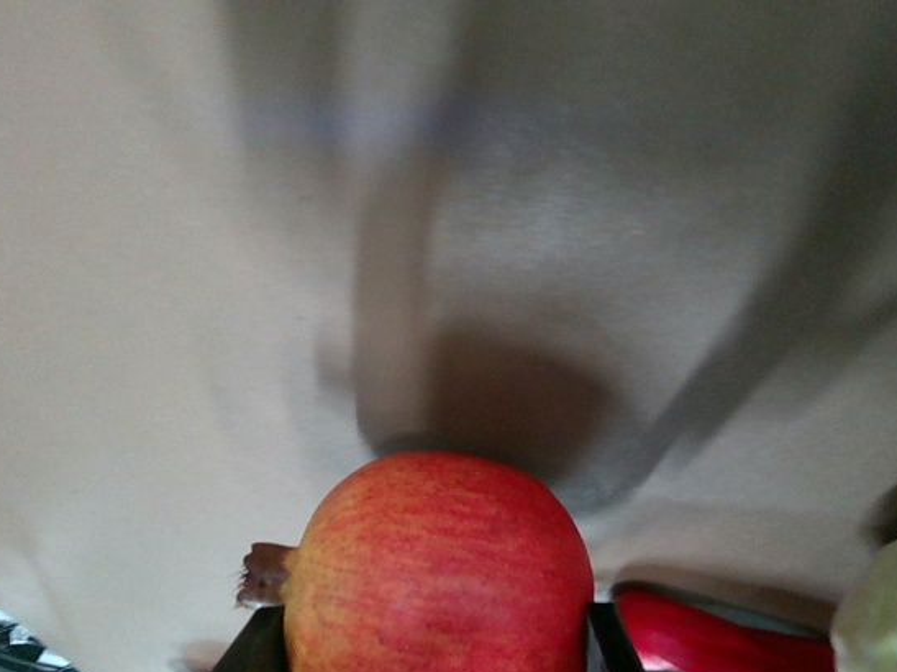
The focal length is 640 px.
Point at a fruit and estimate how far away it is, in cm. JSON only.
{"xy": [437, 590], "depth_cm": 12.9}
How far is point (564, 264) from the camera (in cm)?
12.0
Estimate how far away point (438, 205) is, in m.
0.117
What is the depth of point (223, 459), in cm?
21.5
